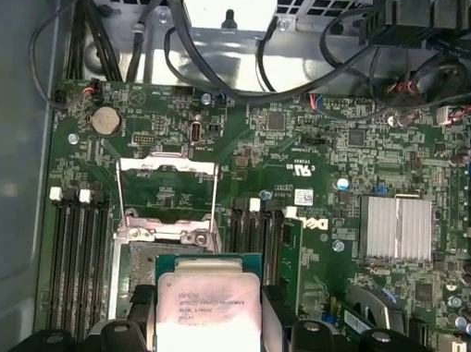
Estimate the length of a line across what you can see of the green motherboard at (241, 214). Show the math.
Physical size: about 29.8 cm
Edges: (46, 209), (465, 221)
Apparent size = sqrt((465 - 46)^2 + (221 - 209)^2) = 419 px
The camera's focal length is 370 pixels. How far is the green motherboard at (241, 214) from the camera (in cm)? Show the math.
Depth = focal length * physical size / apparent size = 370 * 29.8 / 419 = 26.3 cm
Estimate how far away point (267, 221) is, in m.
0.255
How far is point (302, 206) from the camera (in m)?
0.260
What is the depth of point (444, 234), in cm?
25.6
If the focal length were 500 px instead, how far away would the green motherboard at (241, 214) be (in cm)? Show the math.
Depth = focal length * physical size / apparent size = 500 * 29.8 / 419 = 35.6 cm
